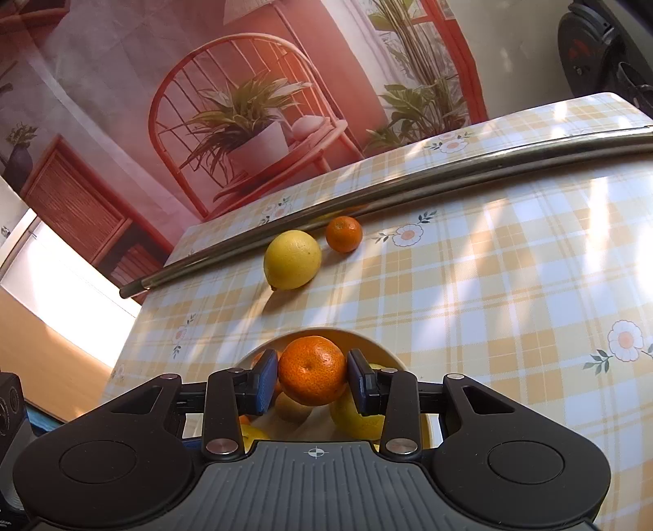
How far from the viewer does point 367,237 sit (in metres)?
0.31

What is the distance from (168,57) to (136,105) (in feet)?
0.40

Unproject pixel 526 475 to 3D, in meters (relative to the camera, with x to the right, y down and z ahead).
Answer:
(0.041, 0.036, 0.039)

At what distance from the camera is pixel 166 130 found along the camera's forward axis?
543 millimetres

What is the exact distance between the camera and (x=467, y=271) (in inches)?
8.67

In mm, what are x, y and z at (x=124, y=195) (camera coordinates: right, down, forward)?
(-433, -209, 583)

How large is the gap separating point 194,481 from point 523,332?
0.20m

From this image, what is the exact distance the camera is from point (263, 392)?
101 mm

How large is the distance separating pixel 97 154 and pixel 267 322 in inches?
22.60

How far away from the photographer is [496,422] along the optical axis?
5.8cm

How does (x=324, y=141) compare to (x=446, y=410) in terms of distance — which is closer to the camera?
(x=446, y=410)

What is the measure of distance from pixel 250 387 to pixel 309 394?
3.8 centimetres

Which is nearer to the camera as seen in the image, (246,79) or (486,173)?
(486,173)

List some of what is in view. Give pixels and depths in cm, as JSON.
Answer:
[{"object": "tangerine", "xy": [313, 370], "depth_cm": 13.1}]

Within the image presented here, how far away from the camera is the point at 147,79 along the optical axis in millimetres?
457

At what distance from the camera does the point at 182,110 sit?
53.0 cm

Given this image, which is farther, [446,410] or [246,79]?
[246,79]

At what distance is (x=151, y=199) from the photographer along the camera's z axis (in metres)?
0.62
